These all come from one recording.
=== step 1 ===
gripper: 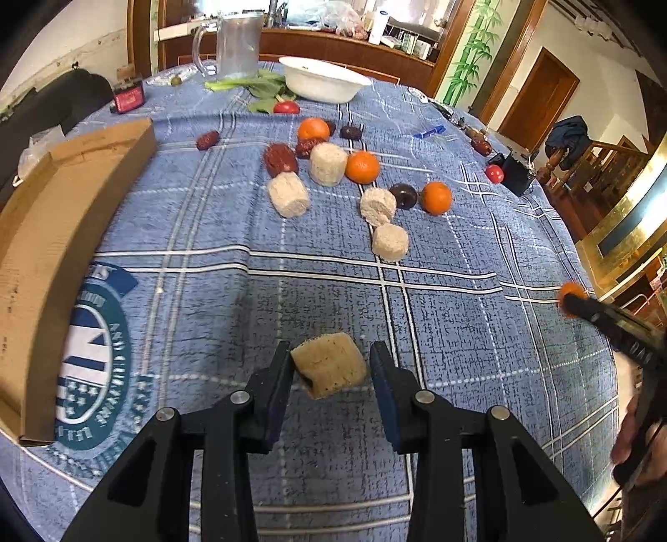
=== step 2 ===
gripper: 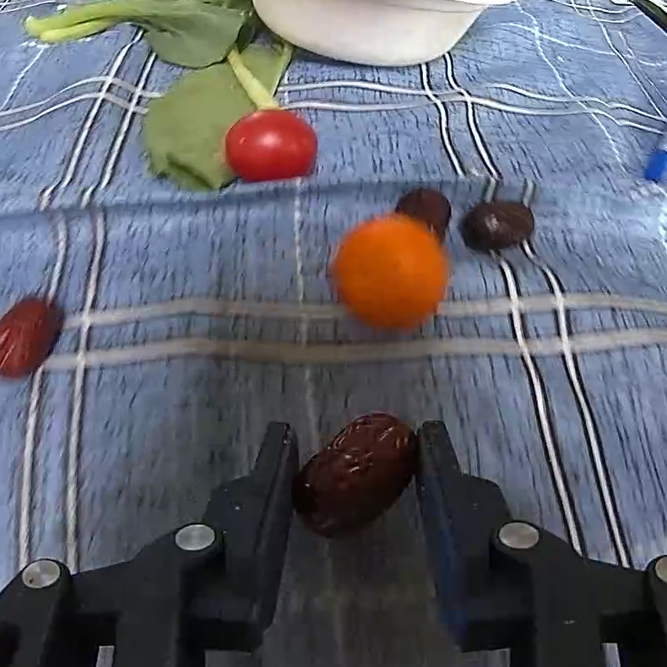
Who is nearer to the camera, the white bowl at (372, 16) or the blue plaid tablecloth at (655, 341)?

blue plaid tablecloth

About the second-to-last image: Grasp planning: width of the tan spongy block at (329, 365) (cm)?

2.8

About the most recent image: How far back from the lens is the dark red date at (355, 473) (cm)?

10.8

